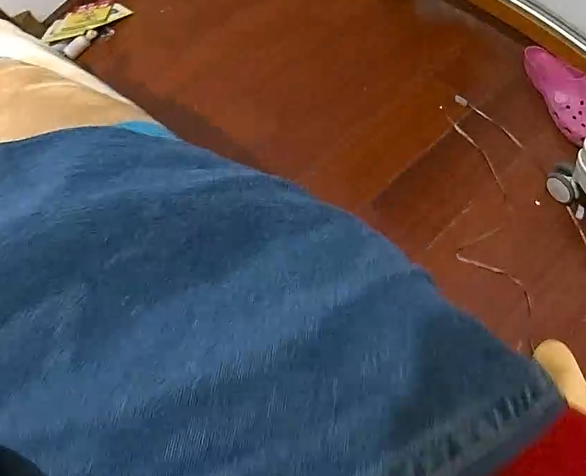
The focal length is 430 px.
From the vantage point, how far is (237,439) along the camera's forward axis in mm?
81

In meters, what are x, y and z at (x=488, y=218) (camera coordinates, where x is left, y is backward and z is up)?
(-0.314, -0.642, 0.045)

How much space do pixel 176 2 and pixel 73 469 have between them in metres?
1.266

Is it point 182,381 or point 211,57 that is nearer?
point 182,381

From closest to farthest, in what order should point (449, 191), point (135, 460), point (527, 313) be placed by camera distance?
point (135, 460), point (527, 313), point (449, 191)

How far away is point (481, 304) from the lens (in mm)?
598

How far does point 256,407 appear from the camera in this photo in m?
0.086

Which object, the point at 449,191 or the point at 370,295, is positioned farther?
the point at 449,191

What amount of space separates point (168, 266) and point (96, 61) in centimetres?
120.5

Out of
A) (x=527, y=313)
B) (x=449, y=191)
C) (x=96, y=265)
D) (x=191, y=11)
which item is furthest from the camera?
(x=191, y=11)

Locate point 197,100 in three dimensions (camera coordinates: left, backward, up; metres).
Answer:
(0.187, -0.887, 0.302)

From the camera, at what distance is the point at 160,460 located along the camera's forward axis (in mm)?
78

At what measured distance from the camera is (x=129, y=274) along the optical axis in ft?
0.338

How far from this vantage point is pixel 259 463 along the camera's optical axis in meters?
0.078

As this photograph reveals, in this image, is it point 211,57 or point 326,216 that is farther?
point 211,57

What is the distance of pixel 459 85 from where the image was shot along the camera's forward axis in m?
0.738

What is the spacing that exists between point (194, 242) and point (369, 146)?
0.671 m

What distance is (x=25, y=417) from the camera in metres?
0.082

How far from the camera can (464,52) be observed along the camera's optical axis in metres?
0.761

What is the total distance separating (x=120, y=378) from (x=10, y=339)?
3.5 centimetres

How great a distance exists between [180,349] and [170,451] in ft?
0.077

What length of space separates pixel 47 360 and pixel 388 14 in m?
0.974

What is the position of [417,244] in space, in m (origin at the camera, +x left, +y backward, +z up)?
(-0.195, -0.654, -0.003)
